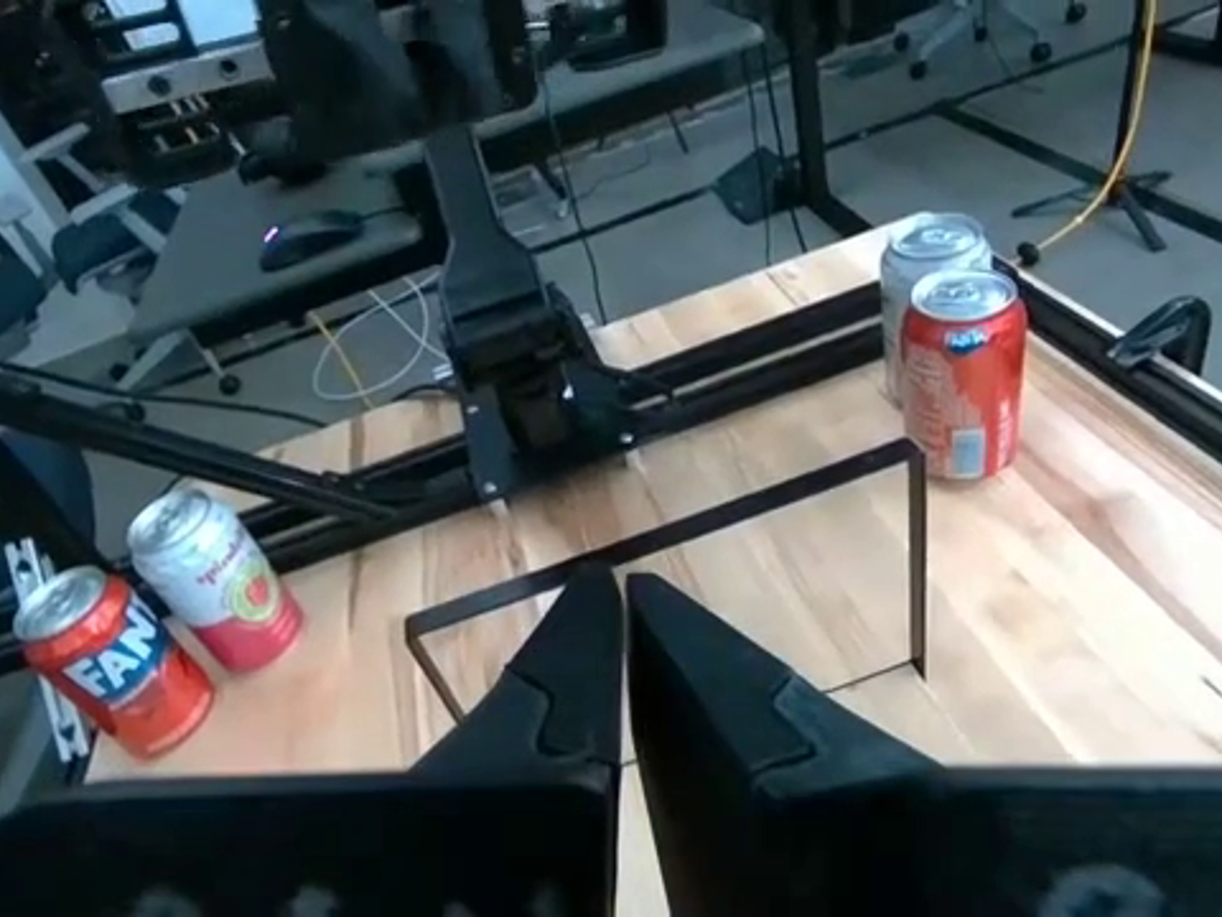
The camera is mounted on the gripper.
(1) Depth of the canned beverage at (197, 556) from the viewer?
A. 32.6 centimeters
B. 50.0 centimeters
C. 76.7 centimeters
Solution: B.
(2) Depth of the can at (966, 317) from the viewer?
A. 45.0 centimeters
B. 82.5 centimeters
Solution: A.
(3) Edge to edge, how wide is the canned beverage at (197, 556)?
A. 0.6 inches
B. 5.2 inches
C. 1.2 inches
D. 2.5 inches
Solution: D.
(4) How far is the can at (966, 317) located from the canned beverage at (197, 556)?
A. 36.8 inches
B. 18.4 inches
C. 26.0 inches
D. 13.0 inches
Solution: B.
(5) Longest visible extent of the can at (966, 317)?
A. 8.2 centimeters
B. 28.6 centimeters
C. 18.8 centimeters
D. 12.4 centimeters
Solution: D.
